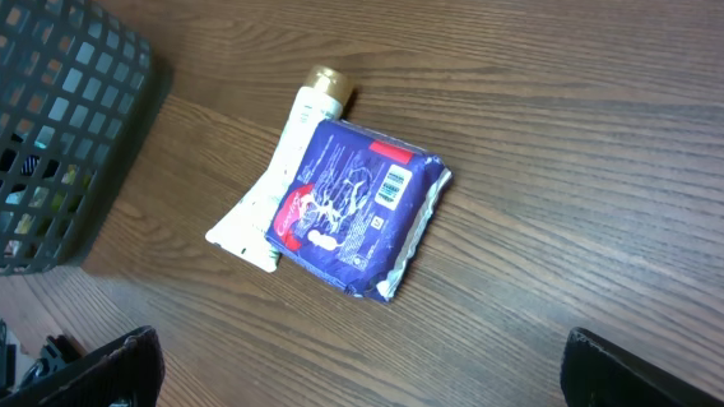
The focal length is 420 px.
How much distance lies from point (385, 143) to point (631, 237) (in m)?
0.195

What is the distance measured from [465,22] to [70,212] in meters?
0.530

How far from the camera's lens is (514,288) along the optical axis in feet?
1.066

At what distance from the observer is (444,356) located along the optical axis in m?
0.339

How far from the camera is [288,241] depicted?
36.1 cm

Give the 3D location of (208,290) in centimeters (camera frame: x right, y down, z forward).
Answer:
(-17.5, 9.9, 47.0)

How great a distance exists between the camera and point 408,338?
35.5 centimetres

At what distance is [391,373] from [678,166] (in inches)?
10.66

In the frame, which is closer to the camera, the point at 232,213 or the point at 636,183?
the point at 636,183

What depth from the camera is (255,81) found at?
507 mm

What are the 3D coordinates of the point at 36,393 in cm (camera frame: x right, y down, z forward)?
(-5.1, 3.0, 6.4)

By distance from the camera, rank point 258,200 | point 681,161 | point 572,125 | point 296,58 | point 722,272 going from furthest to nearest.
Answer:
point 296,58 > point 258,200 > point 572,125 > point 681,161 > point 722,272

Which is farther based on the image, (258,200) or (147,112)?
(147,112)

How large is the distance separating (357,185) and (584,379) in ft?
0.867

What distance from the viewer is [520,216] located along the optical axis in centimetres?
33.4

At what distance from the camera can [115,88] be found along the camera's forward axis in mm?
506

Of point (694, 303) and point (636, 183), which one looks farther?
point (636, 183)

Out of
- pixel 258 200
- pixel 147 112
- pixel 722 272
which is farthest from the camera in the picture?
pixel 147 112

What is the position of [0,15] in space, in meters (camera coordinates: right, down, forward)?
(-0.349, -0.181, 0.392)

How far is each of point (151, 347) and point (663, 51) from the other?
0.384 metres

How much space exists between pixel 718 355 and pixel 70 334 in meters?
0.706

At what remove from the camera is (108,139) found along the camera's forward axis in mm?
526

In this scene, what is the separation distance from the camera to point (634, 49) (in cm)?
32.2
